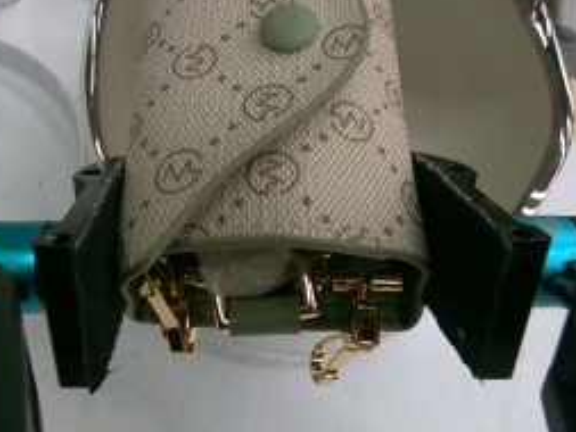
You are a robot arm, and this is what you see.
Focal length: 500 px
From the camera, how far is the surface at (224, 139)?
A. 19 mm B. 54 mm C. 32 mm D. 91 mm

D

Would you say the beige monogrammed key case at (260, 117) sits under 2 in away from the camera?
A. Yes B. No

B

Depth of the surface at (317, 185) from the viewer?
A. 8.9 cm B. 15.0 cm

A

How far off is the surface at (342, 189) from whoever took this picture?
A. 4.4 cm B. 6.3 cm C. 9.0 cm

C

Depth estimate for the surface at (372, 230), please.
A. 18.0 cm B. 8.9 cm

B

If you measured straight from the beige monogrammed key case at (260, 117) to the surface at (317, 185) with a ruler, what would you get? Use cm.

1.7 cm

